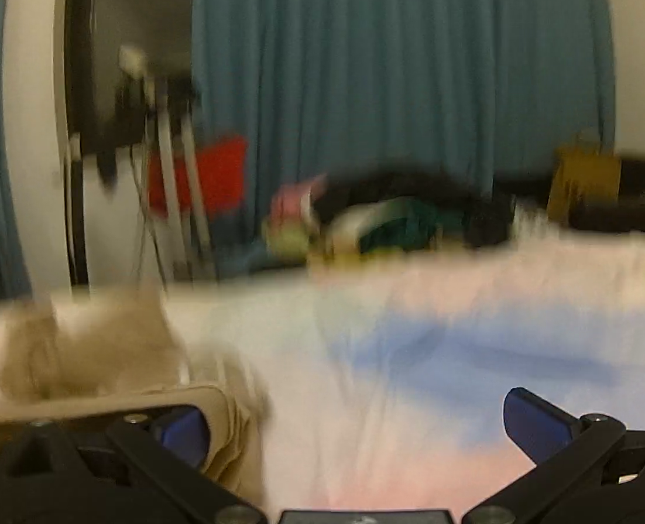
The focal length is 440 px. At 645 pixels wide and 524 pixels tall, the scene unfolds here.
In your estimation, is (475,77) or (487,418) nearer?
(487,418)

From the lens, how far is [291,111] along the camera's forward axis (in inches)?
59.25

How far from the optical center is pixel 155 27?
1582 mm

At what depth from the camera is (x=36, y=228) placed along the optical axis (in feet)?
5.276

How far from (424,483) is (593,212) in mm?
1003

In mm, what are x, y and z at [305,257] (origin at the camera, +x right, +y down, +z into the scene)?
(-51, -13, 1322)

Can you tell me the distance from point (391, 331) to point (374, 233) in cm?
75.5

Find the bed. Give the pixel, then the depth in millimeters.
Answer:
(476, 348), 412 millimeters

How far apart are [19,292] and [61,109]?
0.803 m

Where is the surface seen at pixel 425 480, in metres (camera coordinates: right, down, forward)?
(0.066, 0.145, 0.258)

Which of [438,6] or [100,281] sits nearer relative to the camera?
[438,6]

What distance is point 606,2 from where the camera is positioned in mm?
1437

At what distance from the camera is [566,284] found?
0.505 metres

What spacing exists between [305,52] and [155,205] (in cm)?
78.7

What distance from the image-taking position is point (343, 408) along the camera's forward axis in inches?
13.59

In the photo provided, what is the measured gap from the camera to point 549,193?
64.21 inches

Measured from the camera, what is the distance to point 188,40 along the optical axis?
1.597m
